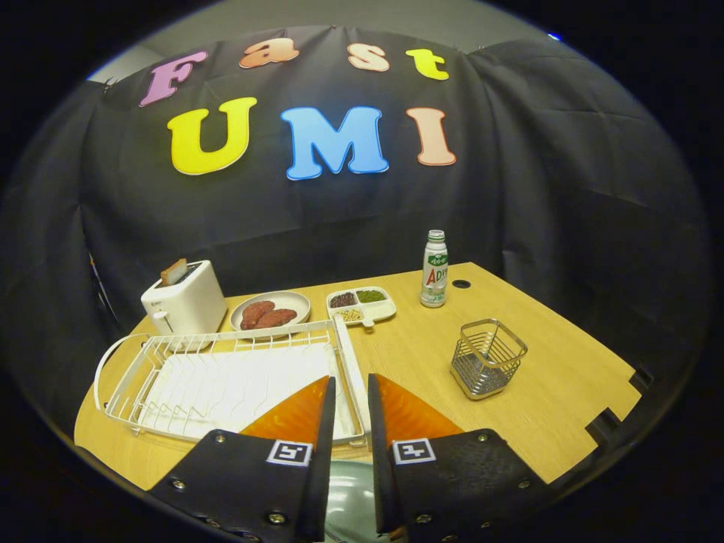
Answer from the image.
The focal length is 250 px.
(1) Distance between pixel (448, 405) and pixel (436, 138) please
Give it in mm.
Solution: 1037 mm
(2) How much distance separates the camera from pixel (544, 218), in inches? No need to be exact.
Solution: 31 in
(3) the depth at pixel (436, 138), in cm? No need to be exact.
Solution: 85 cm
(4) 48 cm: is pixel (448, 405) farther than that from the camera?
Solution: Nope
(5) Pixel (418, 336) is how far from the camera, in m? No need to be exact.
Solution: 0.49 m
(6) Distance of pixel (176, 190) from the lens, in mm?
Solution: 612 mm
